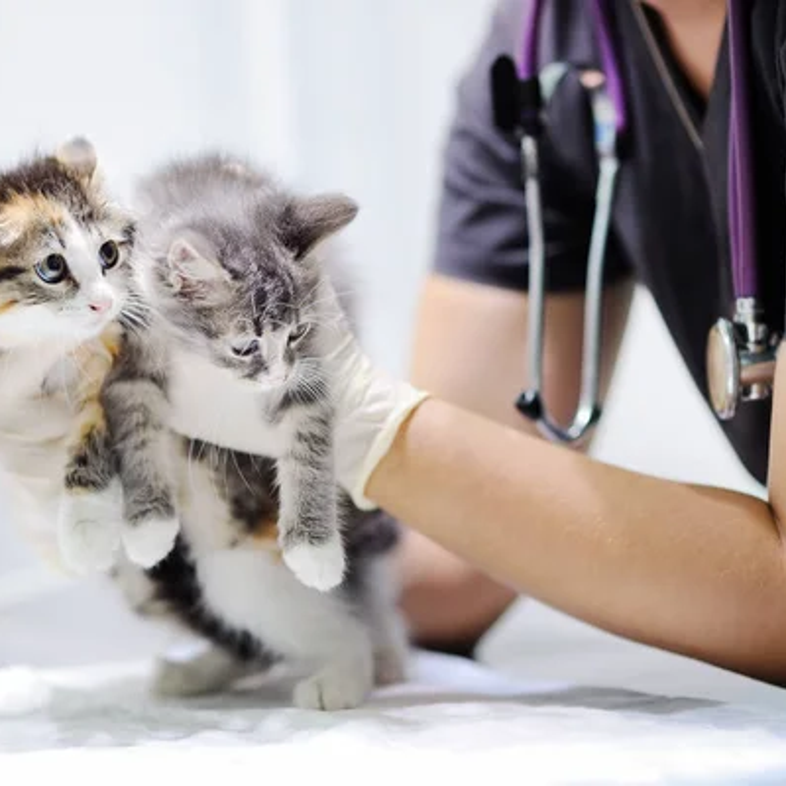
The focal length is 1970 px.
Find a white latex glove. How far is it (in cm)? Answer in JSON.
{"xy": [362, 411], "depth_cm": 87.3}
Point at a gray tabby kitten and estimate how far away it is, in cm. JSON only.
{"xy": [240, 502], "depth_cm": 86.9}
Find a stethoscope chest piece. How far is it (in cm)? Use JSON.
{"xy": [739, 360], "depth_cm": 88.2}
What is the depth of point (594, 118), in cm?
101.5
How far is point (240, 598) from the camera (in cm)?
88.2
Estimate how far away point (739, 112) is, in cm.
87.6
